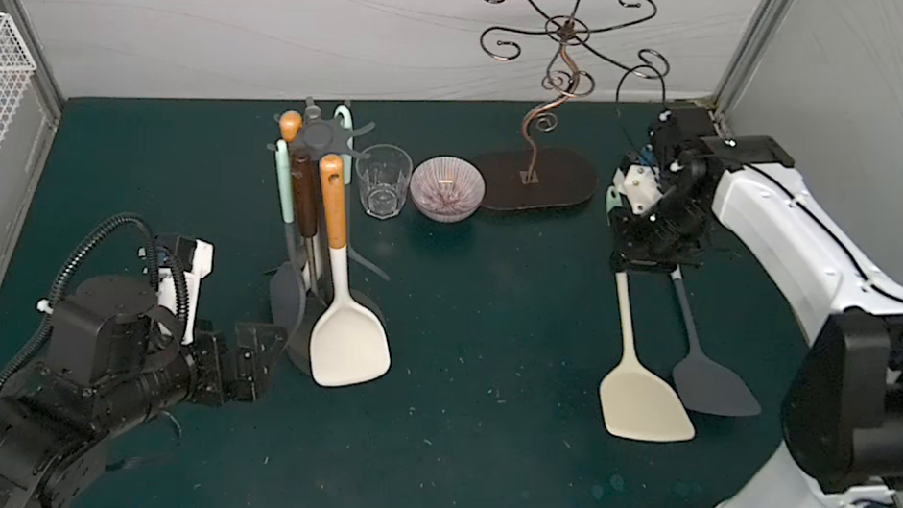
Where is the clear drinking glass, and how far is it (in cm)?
(382, 169), 108.5 cm
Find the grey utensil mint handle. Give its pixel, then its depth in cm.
(287, 278), 88.5 cm
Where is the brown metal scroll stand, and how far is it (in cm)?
(530, 178), 111.1 cm
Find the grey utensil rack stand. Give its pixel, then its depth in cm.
(322, 137), 64.8 cm
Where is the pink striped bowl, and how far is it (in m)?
(447, 188), 1.101 m
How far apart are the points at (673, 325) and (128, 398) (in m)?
0.76
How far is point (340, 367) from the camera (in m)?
0.83
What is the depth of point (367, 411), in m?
0.89
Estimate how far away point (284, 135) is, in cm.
65.7
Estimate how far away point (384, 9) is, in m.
1.13
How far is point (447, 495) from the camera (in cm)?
82.6
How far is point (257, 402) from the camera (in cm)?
61.5
